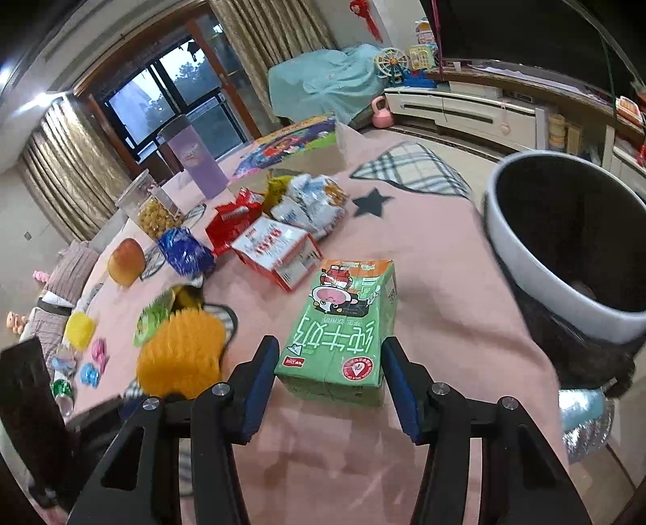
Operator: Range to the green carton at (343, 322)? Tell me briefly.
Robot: The depth of the green carton at (343, 322) is 4.7 in.
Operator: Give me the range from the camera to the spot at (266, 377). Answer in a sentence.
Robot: The distance from the camera to the spot at (266, 377) comes out to 3.8 in.
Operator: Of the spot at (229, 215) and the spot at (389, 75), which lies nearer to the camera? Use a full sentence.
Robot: Looking at the spot at (229, 215) and the spot at (389, 75), what sits nearer the lens is the spot at (229, 215).
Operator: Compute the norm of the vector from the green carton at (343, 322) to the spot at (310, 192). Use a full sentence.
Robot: The distance of the green carton at (343, 322) from the spot at (310, 192) is about 5.9 in.
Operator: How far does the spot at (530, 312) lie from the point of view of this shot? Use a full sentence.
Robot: In this image, the depth of the spot at (530, 312) is roughly 4.4 in.
